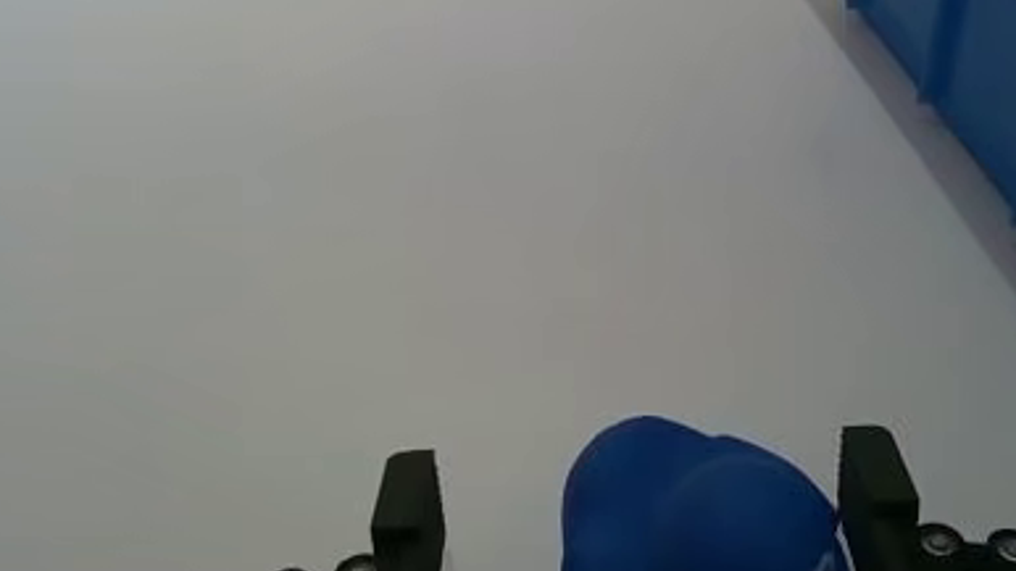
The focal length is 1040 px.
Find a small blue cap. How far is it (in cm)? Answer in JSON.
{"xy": [696, 551], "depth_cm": 14.1}
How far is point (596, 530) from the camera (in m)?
0.159
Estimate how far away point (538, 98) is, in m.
0.273
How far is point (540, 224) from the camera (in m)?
0.243
